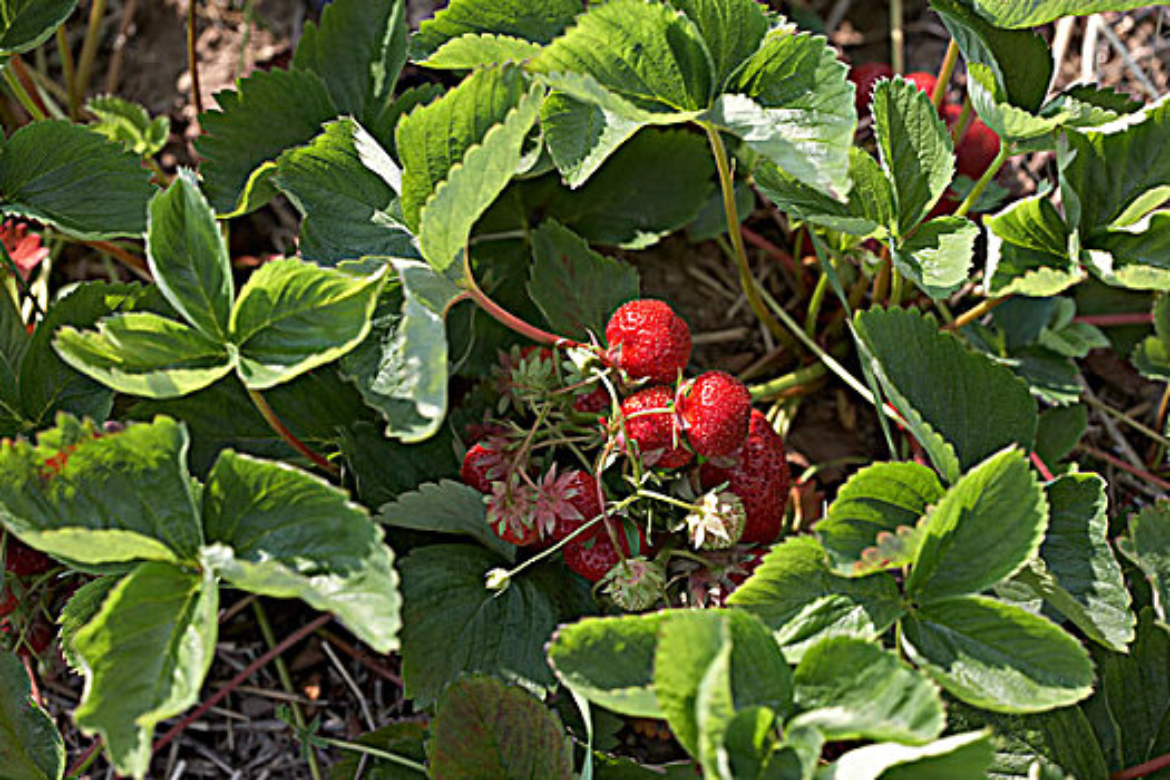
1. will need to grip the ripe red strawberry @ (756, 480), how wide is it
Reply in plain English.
About 2.6 centimeters across.
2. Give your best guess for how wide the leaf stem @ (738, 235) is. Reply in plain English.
Looks like 0.3 centimeters.
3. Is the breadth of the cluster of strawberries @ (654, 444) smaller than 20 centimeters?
Yes
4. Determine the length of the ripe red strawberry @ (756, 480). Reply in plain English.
Looks like 3.9 centimeters.
